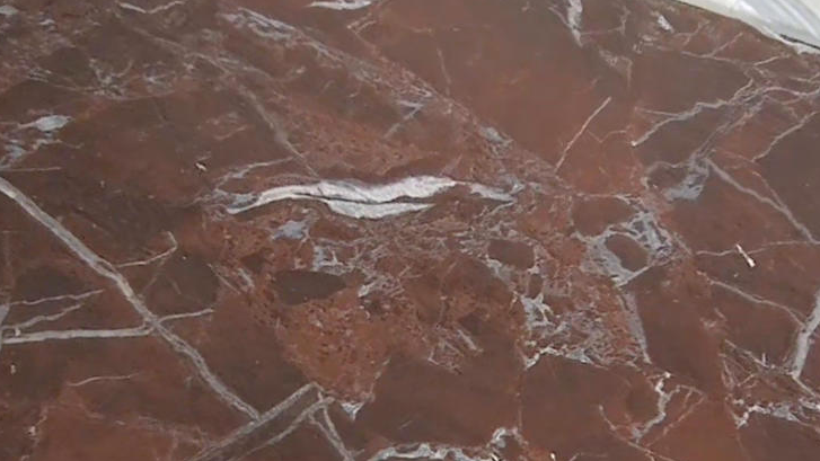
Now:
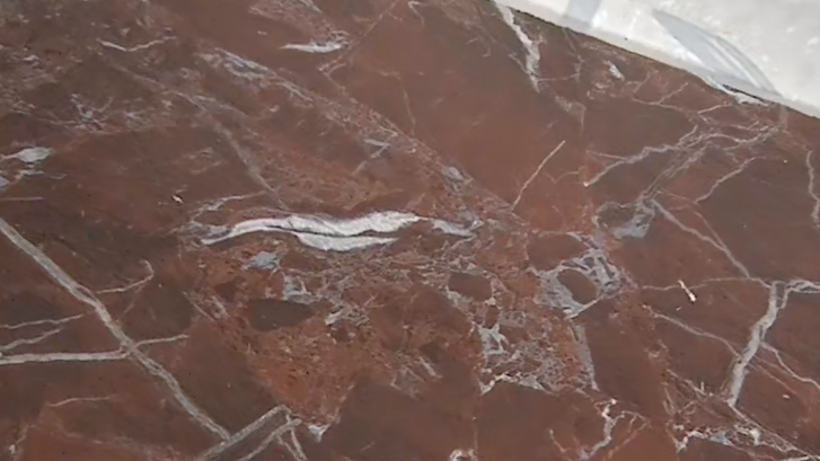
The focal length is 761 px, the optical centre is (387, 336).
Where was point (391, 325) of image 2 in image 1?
[428, 296]
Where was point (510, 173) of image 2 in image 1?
[552, 133]
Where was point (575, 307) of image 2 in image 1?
[625, 274]
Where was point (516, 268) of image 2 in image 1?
[560, 234]
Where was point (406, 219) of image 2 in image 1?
[442, 183]
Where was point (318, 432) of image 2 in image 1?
[352, 410]
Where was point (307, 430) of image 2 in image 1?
[340, 408]
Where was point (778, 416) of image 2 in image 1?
out of view
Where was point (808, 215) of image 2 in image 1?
out of view
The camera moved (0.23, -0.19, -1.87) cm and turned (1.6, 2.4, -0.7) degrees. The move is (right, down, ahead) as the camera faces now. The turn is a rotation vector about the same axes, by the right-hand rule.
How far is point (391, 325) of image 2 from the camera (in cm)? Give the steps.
In image 1: (428, 296)
Lens distortion: small
Without the rotation = (428, 296) rotated by (-1.6, -2.4, 0.7) degrees = (396, 318)
Shift in y = 318 - 325 = -7 px, too small to triangulate
Depth ~ 32.7 cm
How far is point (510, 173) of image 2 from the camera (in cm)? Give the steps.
In image 1: (552, 133)
Lens distortion: small, but non-square pixels can throw off triangulation
Depth ~ 38.6 cm
